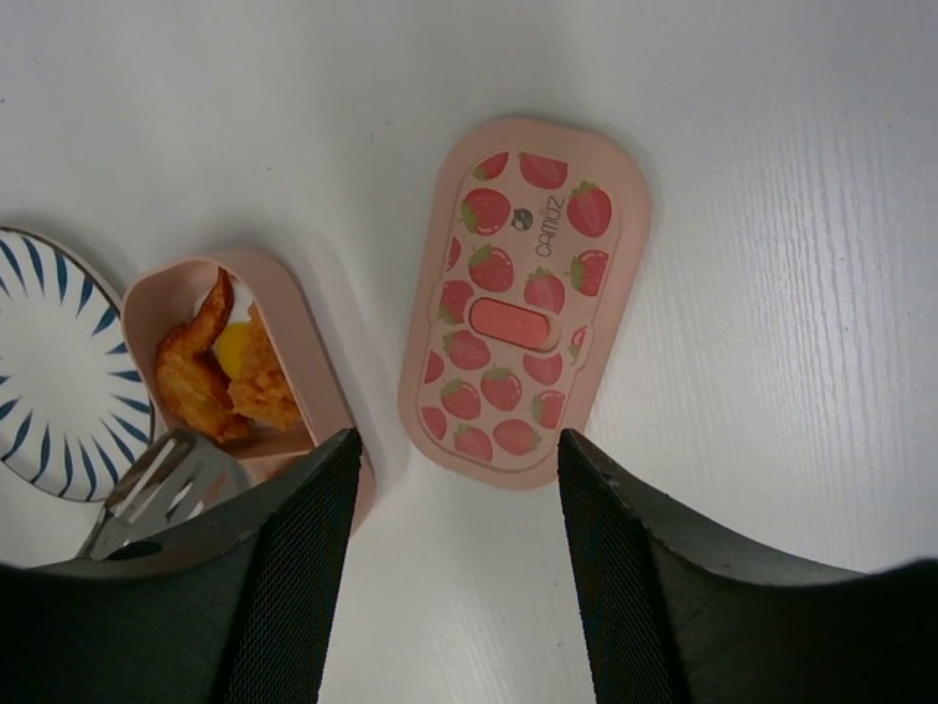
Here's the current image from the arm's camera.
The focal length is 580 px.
Input: From the jaws, how far left or right is the striped plate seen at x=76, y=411? (Unit: meters)
Output: Something like 0.281 meters to the left.
Input: From the jaws, how far left or right is the food seen at x=220, y=374? (Unit: meters)
Output: Something like 0.144 meters to the left.
Input: From the jaws, how far left or right is the pink lunch box tray seen at x=543, y=206? (Unit: meters)
Output: Something like 0.038 meters to the right.
